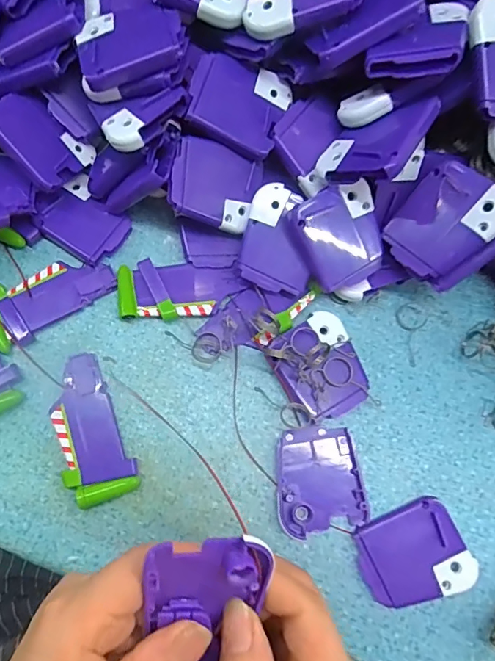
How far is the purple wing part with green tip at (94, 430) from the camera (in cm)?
29.3
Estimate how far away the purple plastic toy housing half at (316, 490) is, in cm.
28.6
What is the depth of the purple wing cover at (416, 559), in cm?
27.4
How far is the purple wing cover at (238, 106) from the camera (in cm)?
28.5
